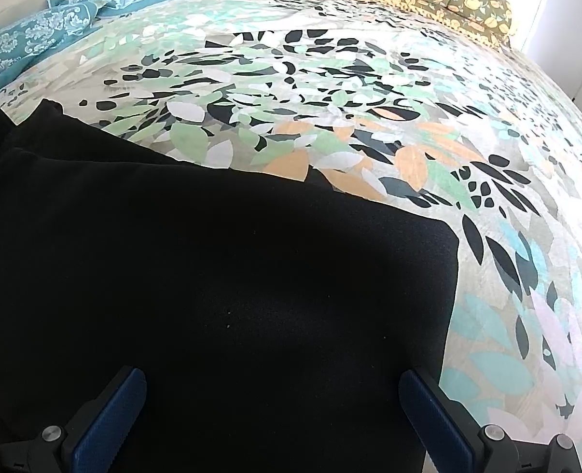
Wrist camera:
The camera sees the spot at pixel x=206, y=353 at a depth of 3.9 in.
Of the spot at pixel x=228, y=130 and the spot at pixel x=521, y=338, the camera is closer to the spot at pixel x=521, y=338.
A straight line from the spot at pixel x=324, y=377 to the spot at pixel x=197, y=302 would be 2.2 in long.
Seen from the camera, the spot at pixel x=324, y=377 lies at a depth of 3.9 in.
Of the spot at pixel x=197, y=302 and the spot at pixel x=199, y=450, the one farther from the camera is the spot at pixel x=197, y=302.
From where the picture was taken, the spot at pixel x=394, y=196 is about 7.0 in away.
